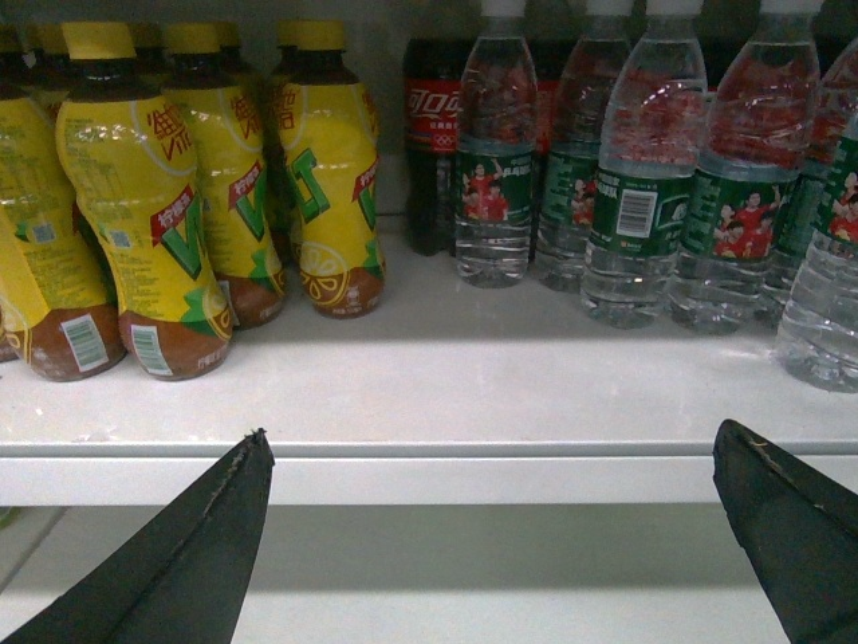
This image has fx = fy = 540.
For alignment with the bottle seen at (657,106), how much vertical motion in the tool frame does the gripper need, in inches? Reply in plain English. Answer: Target offset 0.9 in up.
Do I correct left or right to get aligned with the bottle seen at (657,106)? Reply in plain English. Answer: Right, that's it.
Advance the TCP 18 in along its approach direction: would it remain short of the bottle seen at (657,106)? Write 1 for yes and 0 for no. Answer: 0
